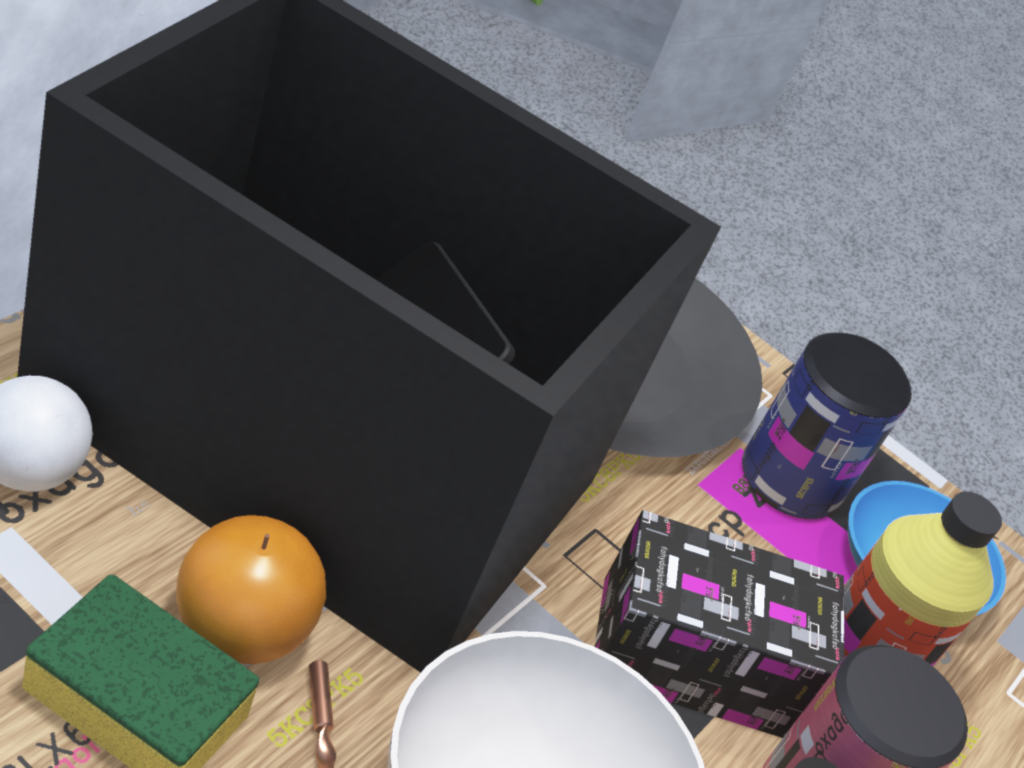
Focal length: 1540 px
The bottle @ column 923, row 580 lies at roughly 85.9 centimetres from the camera.
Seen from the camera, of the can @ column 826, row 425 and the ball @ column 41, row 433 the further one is the can.
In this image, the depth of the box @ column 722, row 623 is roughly 85.3 centimetres.
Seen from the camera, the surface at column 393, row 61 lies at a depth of 88.4 centimetres.
